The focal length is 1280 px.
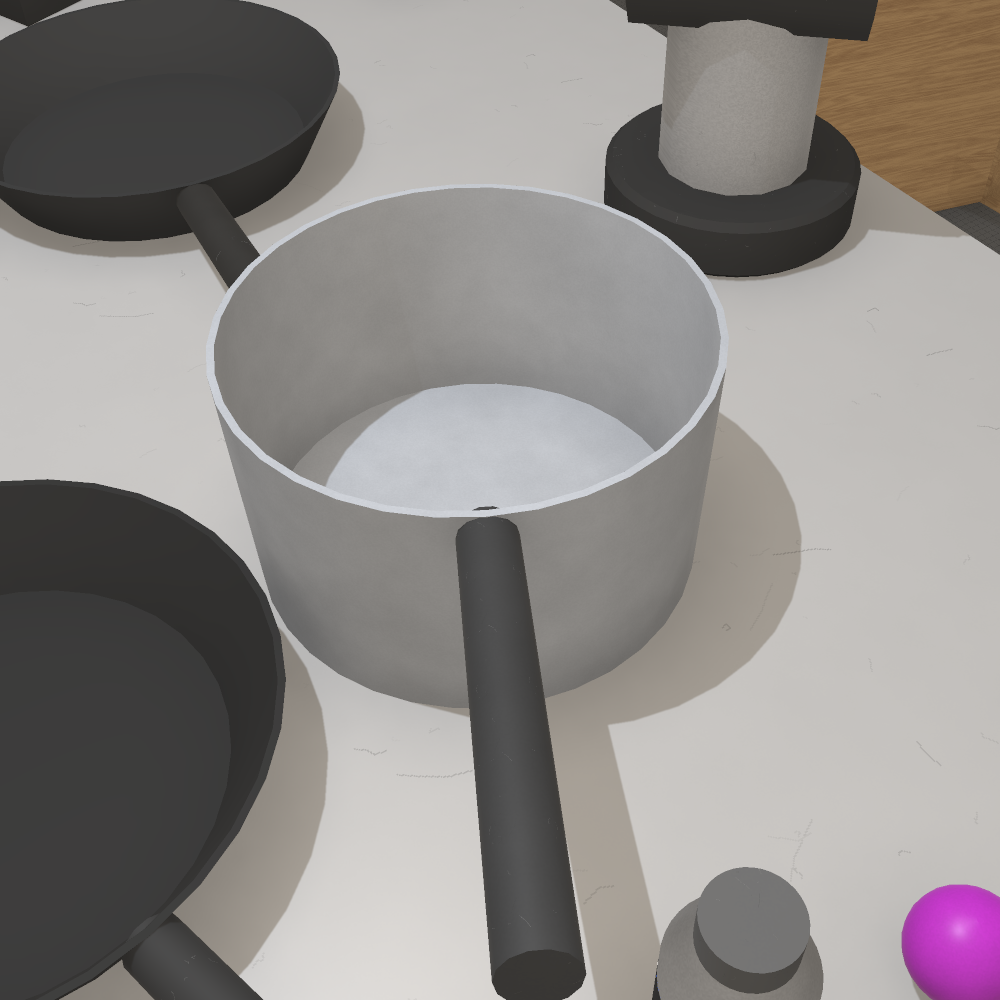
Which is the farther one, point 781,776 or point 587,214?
point 587,214

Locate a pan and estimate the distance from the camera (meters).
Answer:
(160, 119), 0.822 meters

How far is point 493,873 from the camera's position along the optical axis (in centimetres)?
31.2

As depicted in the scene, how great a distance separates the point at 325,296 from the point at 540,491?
13.0cm

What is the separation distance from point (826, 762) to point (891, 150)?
138.8 centimetres

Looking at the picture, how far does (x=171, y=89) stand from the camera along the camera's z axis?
849 mm

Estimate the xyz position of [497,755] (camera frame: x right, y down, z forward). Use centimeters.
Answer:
(-0.1, 6.8, 33.9)

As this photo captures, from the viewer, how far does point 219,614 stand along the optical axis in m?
0.515

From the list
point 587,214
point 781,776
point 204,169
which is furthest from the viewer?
point 204,169

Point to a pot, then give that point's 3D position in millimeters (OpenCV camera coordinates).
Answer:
(470, 411), at (-14, -43, 624)

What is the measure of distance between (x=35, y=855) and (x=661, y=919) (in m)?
0.227

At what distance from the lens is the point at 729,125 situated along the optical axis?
2.176 ft

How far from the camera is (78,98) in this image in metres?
0.843

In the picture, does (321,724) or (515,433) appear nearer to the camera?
(321,724)

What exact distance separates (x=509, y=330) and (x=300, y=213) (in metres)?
0.205

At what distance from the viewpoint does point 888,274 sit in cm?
69.8

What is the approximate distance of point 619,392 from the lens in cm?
60.5

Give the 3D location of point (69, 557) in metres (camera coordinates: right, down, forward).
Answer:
(-0.184, 0.025, 0.546)

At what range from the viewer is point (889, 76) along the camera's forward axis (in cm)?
160.9
